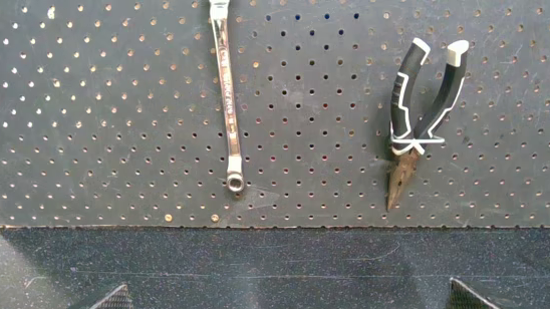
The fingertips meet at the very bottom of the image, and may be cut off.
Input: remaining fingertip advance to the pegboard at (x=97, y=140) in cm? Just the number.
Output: 23.5
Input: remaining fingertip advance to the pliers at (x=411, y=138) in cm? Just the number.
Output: 21.6
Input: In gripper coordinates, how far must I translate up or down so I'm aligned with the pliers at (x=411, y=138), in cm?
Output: 2.2 down
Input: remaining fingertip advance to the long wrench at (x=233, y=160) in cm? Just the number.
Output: 23.0
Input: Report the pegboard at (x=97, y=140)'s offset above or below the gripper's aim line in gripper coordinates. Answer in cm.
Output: 3.8 down
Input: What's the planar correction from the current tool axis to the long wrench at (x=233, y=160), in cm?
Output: 6.4 left; 5.4 down
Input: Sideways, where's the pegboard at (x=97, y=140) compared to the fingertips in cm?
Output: 20.6 left
